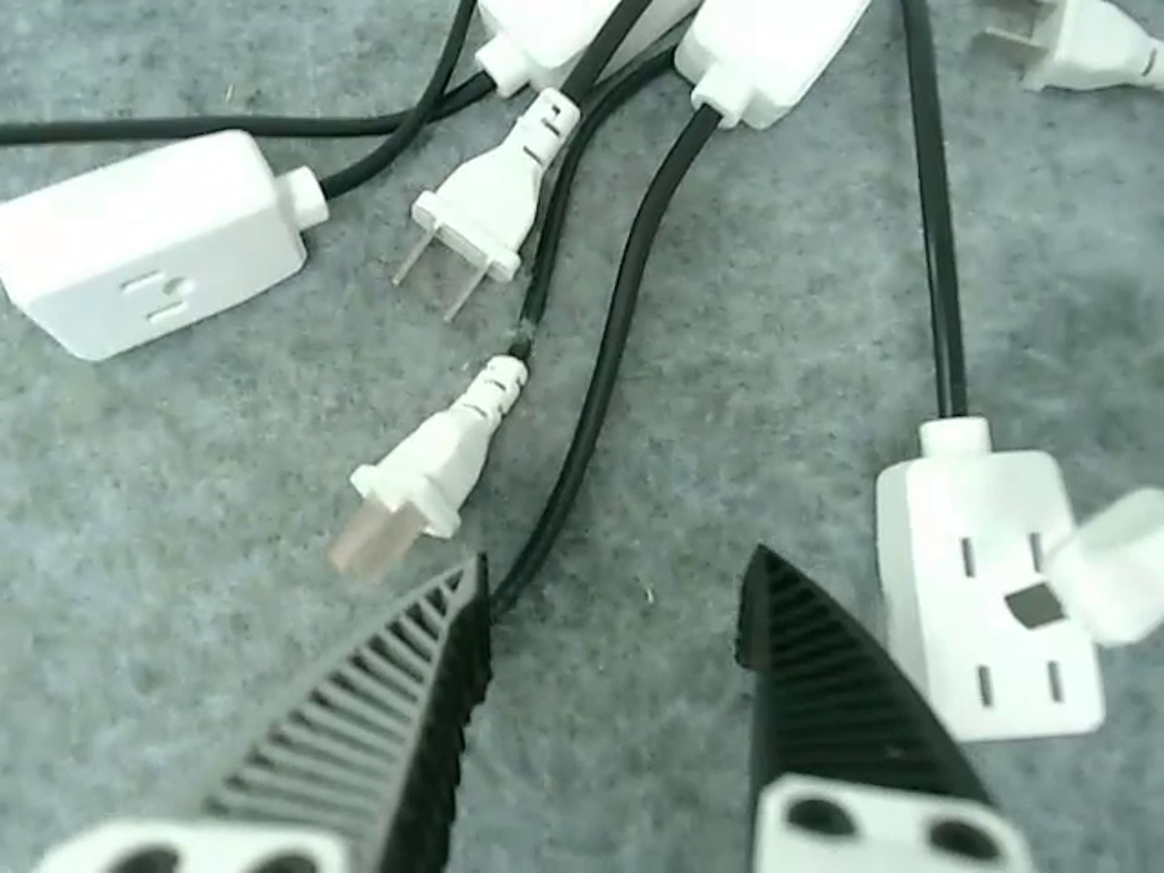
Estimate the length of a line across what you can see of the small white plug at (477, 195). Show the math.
True size: about 1.7 cm
Edge pixels: (444, 182), (534, 218)
Size in pixels = sqrt((534 - 444)^2 + (218 - 182)^2) = 97 px
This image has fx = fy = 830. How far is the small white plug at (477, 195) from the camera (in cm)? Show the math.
Depth = focal length * true size / size in pixels = 830 * 1.7 / 97 = 14.5 cm
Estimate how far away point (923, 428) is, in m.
0.144
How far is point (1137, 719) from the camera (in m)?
0.150
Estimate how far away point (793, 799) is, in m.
0.067
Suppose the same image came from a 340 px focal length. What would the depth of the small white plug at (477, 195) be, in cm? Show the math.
Depth = focal length * true size / size in pixels = 340 * 1.7 / 97 = 6.0 cm
